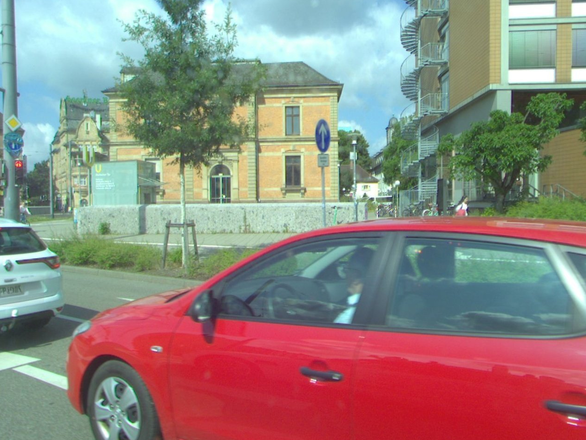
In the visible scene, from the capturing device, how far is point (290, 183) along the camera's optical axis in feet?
145

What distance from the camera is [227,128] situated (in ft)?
31.1

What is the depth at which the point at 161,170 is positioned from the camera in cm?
3949

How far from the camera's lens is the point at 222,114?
34.5 ft

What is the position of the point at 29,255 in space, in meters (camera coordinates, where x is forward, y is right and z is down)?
(5.13, -3.02, 0.39)

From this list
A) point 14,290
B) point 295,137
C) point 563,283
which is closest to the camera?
point 563,283

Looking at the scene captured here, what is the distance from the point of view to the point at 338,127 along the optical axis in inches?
1528

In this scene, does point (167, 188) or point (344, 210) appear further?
point (167, 188)

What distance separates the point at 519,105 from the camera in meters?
29.4

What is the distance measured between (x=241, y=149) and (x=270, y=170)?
97.0ft

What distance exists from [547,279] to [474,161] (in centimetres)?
2465

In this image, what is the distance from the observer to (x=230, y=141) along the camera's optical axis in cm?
932

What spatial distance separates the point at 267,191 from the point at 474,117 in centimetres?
1721

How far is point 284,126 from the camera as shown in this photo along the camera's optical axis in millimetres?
39009

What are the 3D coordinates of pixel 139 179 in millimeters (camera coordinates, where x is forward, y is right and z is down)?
(30557, -10434, -2640)

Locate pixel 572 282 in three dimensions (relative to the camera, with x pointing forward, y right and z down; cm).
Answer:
(277, 165, 35)

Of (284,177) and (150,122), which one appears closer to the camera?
(150,122)

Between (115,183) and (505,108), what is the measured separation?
24.9m

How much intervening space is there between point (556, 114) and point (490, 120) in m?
4.35

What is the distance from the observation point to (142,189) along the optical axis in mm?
30979

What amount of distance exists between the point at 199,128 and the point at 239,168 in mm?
28877

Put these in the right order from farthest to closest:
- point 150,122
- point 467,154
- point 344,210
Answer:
point 467,154 > point 344,210 > point 150,122

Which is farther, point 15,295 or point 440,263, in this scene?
point 15,295
